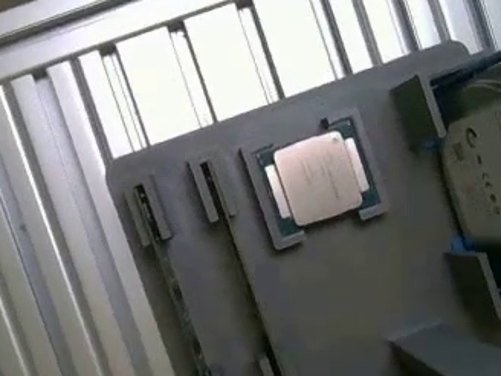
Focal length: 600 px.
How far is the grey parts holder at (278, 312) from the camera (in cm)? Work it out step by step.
Physical span ≈ 16.9 cm
Edges: (164, 337), (456, 236)
Span in pixels = sqrt((456 - 164)^2 + (337 - 236)^2) = 309 px
Distance from the camera = focal length * physical span / span in pixels = 600 * 16.9 / 309 = 32.8 cm
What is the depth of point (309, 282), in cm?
32.8
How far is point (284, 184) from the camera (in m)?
0.313
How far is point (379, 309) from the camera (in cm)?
32.9
